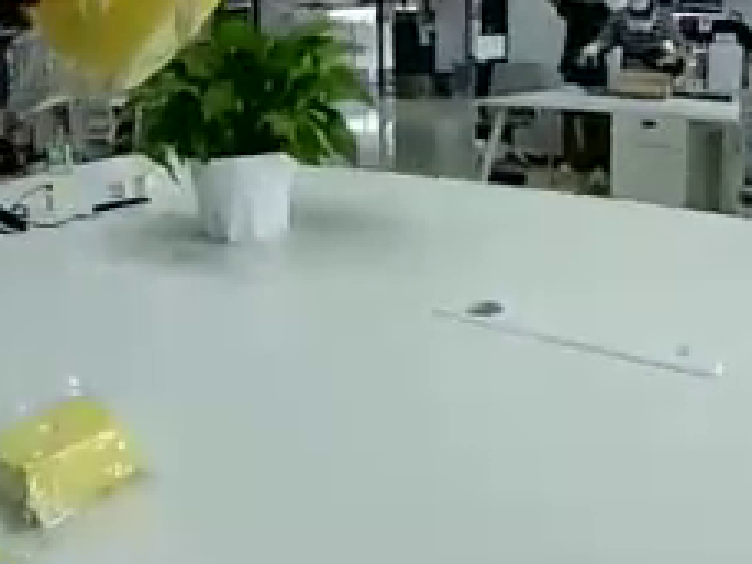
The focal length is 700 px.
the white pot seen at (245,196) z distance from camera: 954 mm
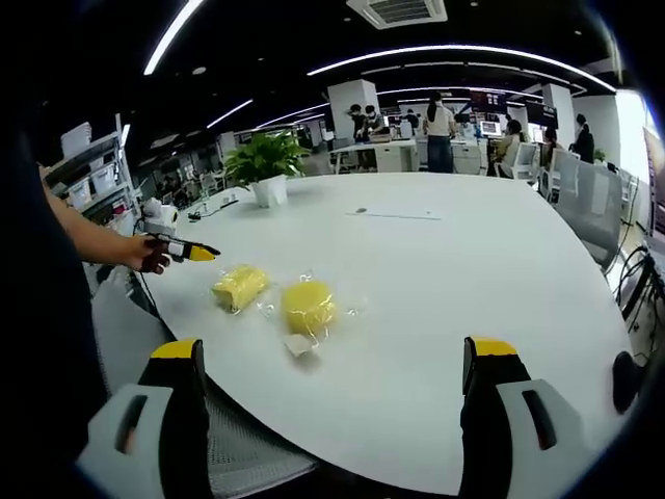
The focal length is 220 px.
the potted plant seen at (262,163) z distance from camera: 781 mm
